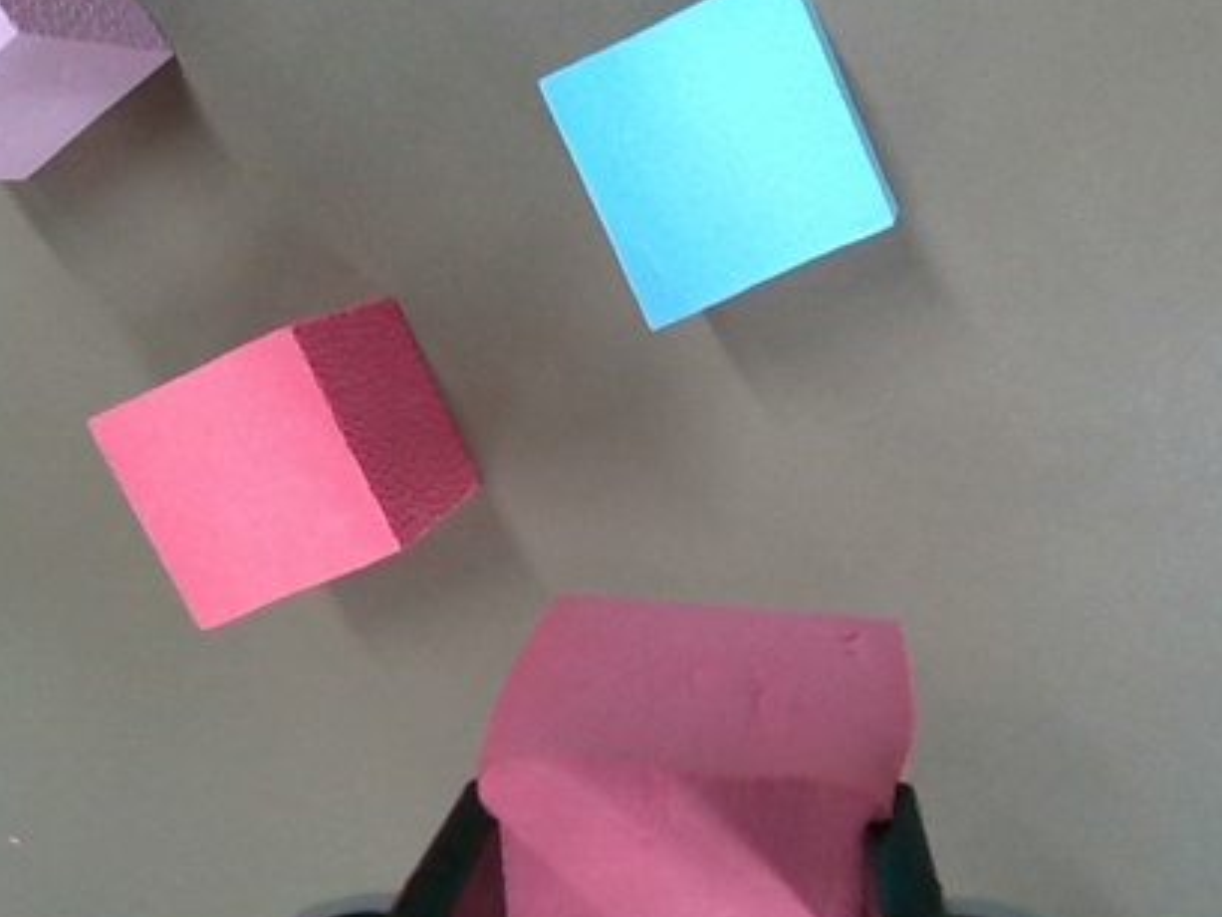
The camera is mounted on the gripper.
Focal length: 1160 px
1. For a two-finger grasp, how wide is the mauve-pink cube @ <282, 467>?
about 8.2 cm
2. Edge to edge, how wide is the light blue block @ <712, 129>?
about 5.8 cm
